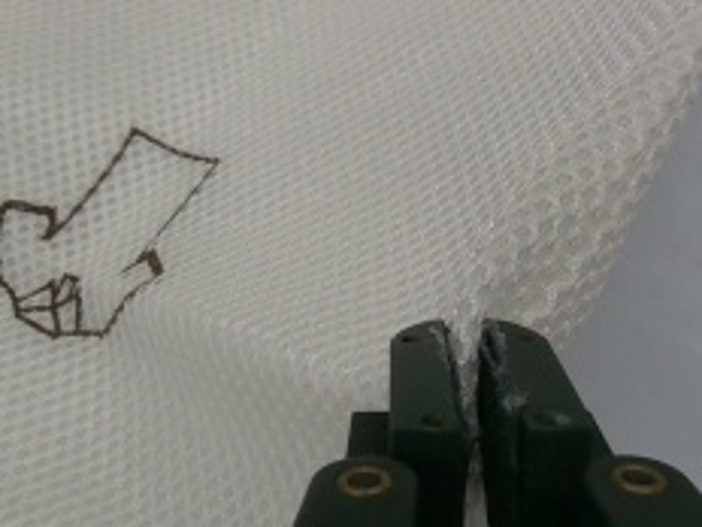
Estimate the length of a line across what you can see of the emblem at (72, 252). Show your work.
Physical size ≈ 6.4 cm
Edge pixels: (33, 328), (138, 130)
Apparent size = sqrt((138 - 33)^2 + (328 - 130)^2) = 224 px
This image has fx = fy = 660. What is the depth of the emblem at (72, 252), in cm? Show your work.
Distance = focal length * physical size / apparent size = 660 * 6.4 / 224 = 18.9 cm
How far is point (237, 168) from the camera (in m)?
0.183
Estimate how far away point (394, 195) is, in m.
0.171
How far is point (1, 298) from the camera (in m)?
0.177
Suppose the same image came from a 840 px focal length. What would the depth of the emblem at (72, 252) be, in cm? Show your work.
Distance = focal length * physical size / apparent size = 840 * 6.4 / 224 = 24.0 cm
